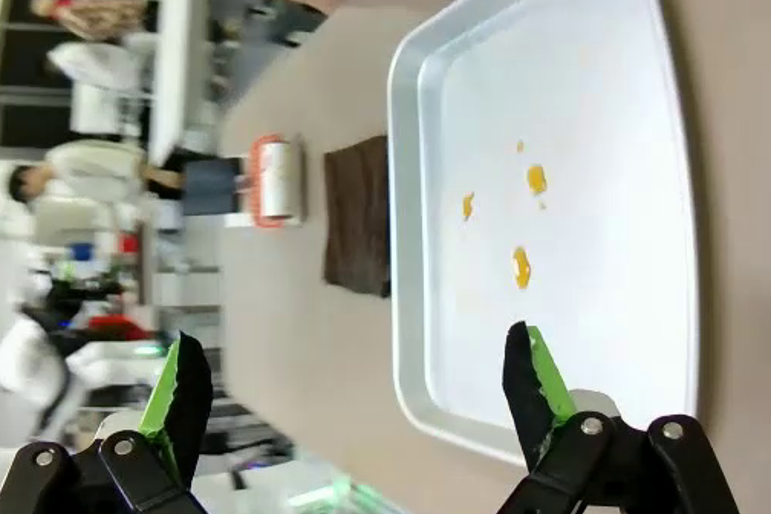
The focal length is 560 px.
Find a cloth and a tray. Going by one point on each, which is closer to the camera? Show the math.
Cloth: at (355, 173), depth ≈ 62.7 cm
Tray: at (542, 71), depth ≈ 38.3 cm
Compare the depths: 38.3 < 62.7
Closer: tray
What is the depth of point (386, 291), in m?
0.564
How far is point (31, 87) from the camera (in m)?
4.962
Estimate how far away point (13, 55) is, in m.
4.881
